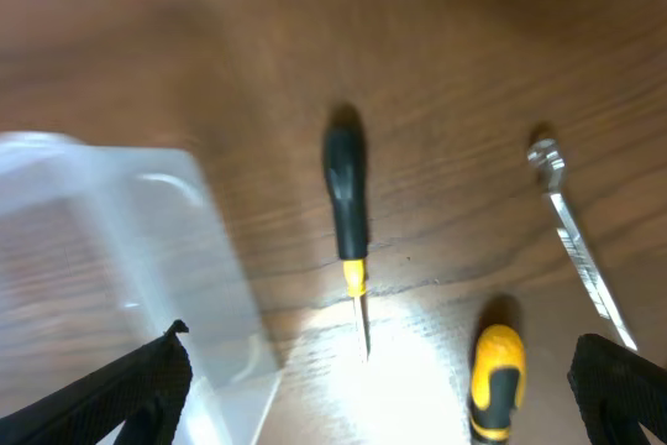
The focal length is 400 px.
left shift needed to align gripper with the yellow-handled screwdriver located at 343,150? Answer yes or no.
yes
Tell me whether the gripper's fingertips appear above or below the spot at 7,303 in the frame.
below
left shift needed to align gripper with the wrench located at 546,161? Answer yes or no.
no
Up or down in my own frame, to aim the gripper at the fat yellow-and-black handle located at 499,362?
down
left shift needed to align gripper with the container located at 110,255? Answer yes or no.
yes
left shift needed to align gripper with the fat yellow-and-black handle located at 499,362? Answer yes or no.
no
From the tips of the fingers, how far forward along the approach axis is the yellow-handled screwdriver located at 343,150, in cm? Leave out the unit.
14
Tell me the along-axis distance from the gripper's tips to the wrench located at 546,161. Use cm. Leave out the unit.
15
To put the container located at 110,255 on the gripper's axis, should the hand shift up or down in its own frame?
down
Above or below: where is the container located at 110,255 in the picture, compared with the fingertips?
above
